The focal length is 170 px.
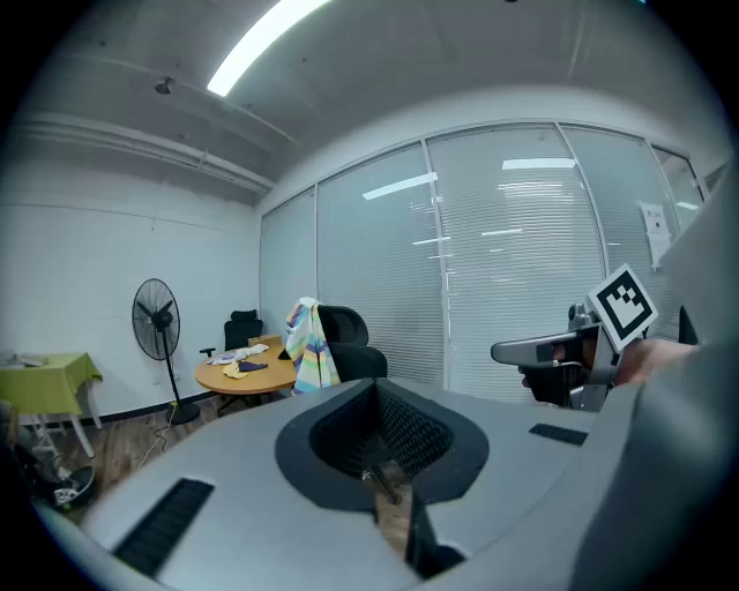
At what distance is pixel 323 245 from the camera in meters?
1.537

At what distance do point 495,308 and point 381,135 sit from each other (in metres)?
1.693

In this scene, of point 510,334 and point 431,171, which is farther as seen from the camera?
point 431,171

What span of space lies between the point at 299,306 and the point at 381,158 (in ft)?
4.636

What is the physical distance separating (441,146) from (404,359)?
5.313 ft

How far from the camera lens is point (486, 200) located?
0.917m

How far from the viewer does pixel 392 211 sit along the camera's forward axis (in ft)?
4.038

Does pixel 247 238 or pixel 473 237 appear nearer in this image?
pixel 473 237

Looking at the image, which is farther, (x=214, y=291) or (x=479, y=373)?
(x=214, y=291)

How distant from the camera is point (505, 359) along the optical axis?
0.550 feet

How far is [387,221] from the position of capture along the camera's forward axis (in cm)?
124.8

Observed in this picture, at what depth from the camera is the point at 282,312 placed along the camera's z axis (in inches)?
71.72

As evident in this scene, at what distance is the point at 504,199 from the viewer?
0.863 meters

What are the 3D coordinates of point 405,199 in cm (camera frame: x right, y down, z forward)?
(25.9, -69.7, 117.9)

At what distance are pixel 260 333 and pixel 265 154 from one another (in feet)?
8.669

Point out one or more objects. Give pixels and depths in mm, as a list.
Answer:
- garment [307,349]: 583 mm

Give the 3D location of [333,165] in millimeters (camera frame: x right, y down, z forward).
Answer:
(-378, -1294, 1508)

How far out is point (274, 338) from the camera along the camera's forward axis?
1.538 metres
